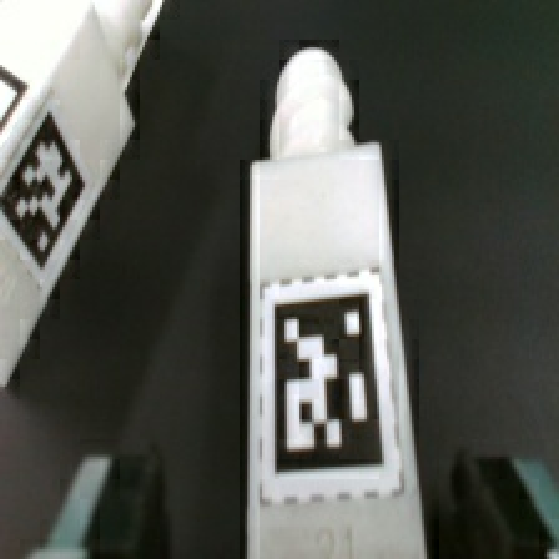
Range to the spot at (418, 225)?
12.1 cm.
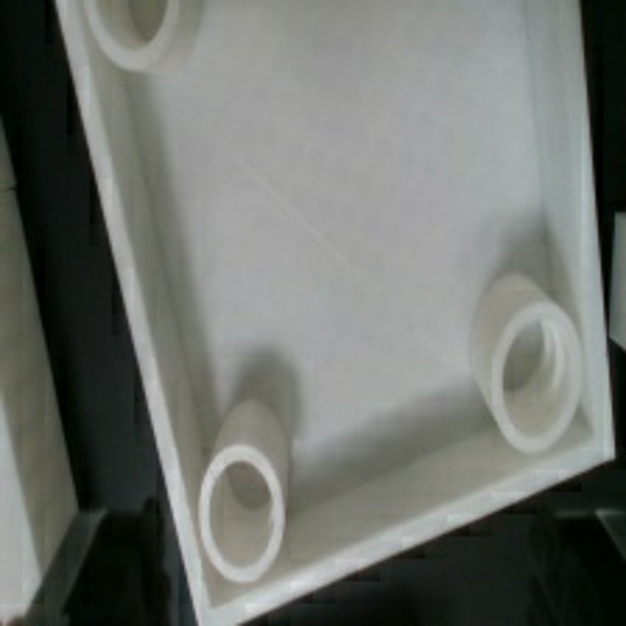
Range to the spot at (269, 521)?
17.7 cm.
